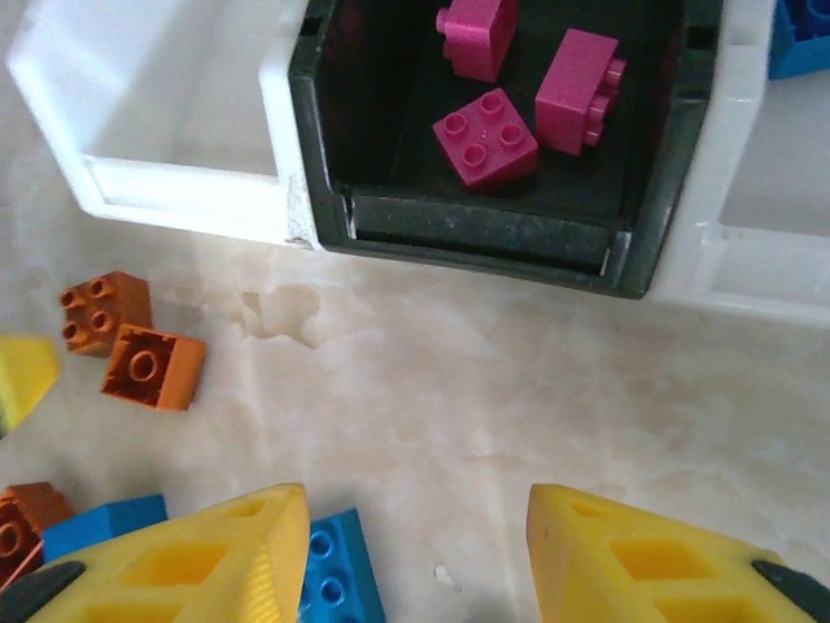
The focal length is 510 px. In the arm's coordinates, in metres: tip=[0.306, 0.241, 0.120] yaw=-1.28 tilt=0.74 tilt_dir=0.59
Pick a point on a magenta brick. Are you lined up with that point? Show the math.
Magenta brick: at (577, 91)
Spot straight below the gripper: (491, 478)
Gap right in the picture ~ 0.042 m
Gap up in the picture ~ 0.134 m
Picture right, in the arm's axes = (cos(yaw), sin(yaw)) = (cos(-1.28), sin(-1.28)) = (0.287, -0.958)
Picture up, in the arm's axes = (-sin(yaw), cos(yaw)) = (0.958, 0.287)
Move = gap right * picture right + gap up * picture up = 0.042 * (0.287, -0.958) + 0.134 * (0.958, 0.287) = (0.140, -0.002) m
Target = tip + move = (0.306, 0.241) + (0.140, -0.002) = (0.446, 0.239) m
Length of the move = sqrt(0.140**2 + (-0.002)**2) = 0.140 m
Lined up (within 0.02 m)? 0.140 >= 0.02, so no
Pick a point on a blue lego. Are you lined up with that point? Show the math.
Blue lego: at (110, 519)
Spot straight below the gripper: (491, 478)
Gap right in the picture ~ -0.143 m
Gap up in the picture ~ -0.016 m
Picture right, in the arm's axes = (cos(yaw), sin(yaw)) = (cos(-1.28), sin(-1.28)) = (0.287, -0.958)
Picture up, in the arm's axes = (-sin(yaw), cos(yaw)) = (0.958, 0.287)
Move = gap right * picture right + gap up * picture up = -0.143 * (0.287, -0.958) + (-0.016) * (0.958, 0.287) = (-0.056, 0.132) m
Target = tip + move = (0.306, 0.241) + (-0.056, 0.132) = (0.250, 0.373) m
Length of the move = sqrt((-0.056)**2 + 0.132**2) = 0.143 m
Lined up (within 0.02 m)? 0.143 >= 0.02, so no
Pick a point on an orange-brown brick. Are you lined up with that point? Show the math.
Orange-brown brick: at (113, 299)
Spot straight below the gripper: (491, 478)
Gap right in the picture ~ -0.164 m
Gap up in the picture ~ 0.077 m
Picture right, in the arm's axes = (cos(yaw), sin(yaw)) = (cos(-1.28), sin(-1.28)) = (0.287, -0.958)
Picture up, in the arm's axes = (-sin(yaw), cos(yaw)) = (0.958, 0.287)
Move = gap right * picture right + gap up * picture up = -0.164 * (0.287, -0.958) + 0.077 * (0.958, 0.287) = (0.027, 0.179) m
Target = tip + move = (0.306, 0.241) + (0.027, 0.179) = (0.333, 0.420) m
Length of the move = sqrt(0.027**2 + 0.179**2) = 0.181 m
Lined up (within 0.02 m)? 0.181 >= 0.02, so no
